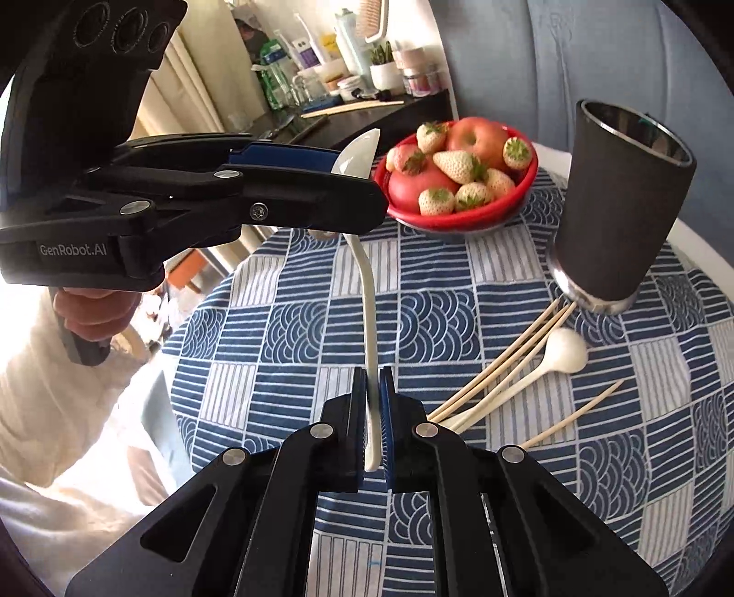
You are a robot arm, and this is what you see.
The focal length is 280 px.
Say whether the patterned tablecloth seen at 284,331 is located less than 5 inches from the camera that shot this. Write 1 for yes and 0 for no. 0
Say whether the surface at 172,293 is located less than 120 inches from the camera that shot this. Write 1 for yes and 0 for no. 1
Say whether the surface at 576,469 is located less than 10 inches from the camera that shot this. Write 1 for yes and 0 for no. 1
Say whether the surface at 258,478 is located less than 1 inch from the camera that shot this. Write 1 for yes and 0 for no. 0
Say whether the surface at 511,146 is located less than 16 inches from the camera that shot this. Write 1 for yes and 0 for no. 1
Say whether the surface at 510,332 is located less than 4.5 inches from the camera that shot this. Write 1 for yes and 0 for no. 0
